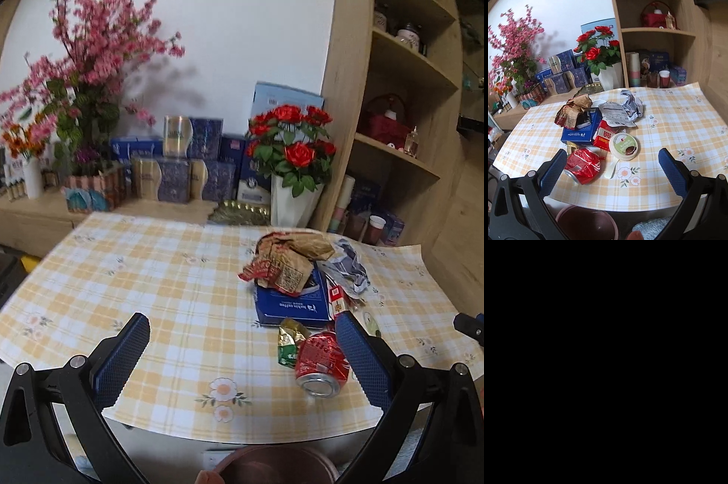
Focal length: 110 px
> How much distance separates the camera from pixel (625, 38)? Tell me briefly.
About 27.4in.
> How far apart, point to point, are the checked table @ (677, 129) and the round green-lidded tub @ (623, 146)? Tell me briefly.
Roughly 8.6in in a straight line.
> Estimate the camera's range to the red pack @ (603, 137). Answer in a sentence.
It's 13.2in away.
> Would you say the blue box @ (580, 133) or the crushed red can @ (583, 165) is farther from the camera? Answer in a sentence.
The more distant is the blue box.
